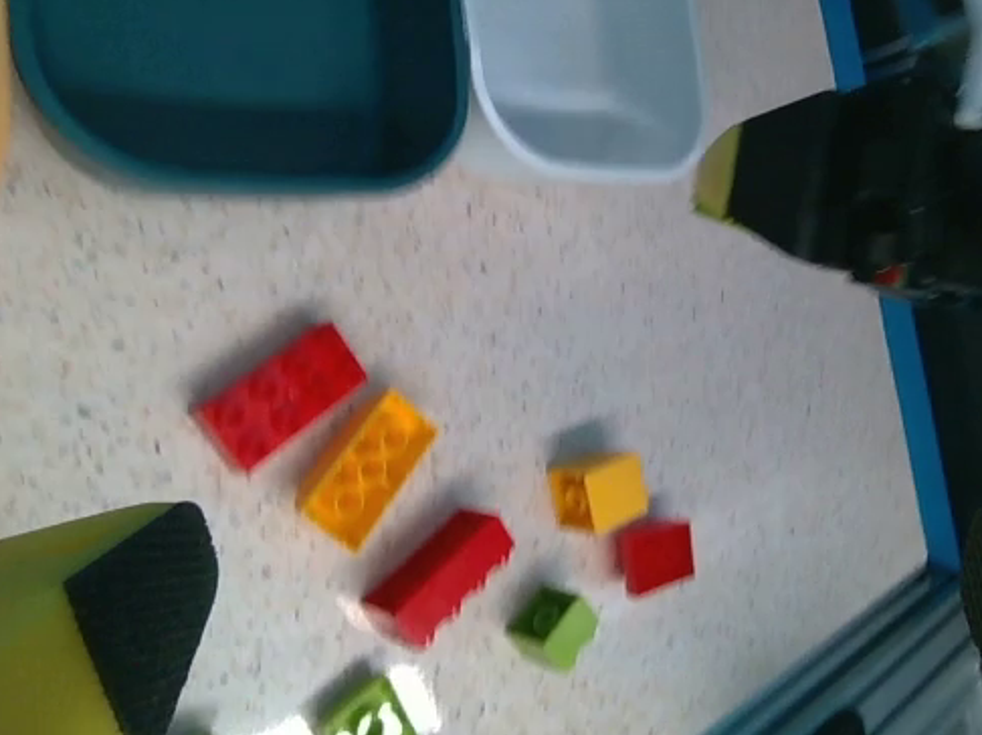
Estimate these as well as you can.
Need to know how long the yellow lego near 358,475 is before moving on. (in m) Roughly 0.061 m.
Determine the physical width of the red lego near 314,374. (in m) About 0.030 m, judging by the image.
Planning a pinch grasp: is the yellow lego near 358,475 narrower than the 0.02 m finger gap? No.
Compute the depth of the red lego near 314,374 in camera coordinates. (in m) I'd estimate 0.326 m.
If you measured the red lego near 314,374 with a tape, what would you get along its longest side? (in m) I'd put the red lego near 314,374 at 0.062 m.
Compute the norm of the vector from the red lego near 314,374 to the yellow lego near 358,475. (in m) Roughly 0.047 m in a straight line.
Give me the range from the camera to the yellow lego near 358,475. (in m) I'd estimate 0.329 m.
